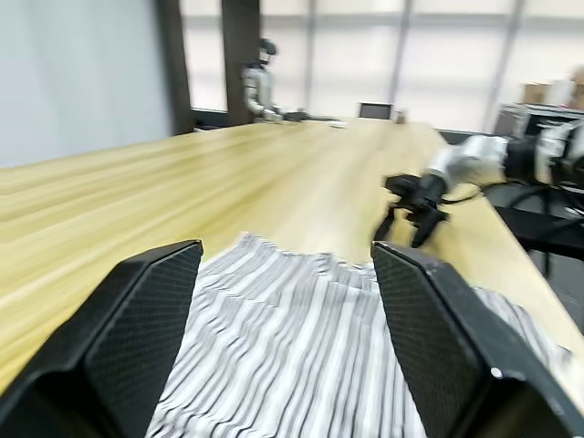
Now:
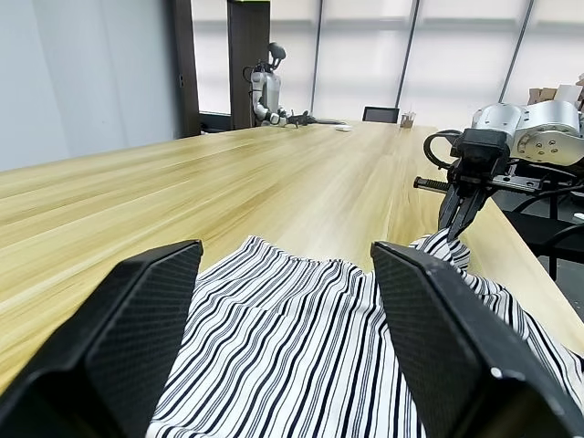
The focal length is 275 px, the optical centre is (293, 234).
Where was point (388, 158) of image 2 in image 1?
[382, 154]
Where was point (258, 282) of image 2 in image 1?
[252, 276]
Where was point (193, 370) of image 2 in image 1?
[192, 358]
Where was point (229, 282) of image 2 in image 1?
[224, 276]
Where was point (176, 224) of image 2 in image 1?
[172, 221]
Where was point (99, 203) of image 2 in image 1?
[95, 200]
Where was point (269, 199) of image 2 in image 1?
[264, 196]
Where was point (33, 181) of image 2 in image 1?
[28, 179]
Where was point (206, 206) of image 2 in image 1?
[202, 203]
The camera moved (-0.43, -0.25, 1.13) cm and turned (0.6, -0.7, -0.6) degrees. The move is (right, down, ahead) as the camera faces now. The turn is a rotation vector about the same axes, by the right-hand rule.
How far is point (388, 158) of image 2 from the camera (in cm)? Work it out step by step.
In image 1: (382, 154)
Lens distortion: small
Without the rotation = (382, 154) rotated by (-0.6, 0.7, 0.6) degrees = (386, 158)
Shift in x = 386 - 388 = -2 px, too small to triangulate
Depth ≈ 119.3 cm
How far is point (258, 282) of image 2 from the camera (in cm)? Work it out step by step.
In image 1: (252, 276)
Lens distortion: small
Without the rotation = (252, 276) rotated by (-0.6, 0.7, 0.6) degrees = (255, 278)
Shift in y = 278 - 282 = -4 px, too small to triangulate
Depth ≈ 34.4 cm
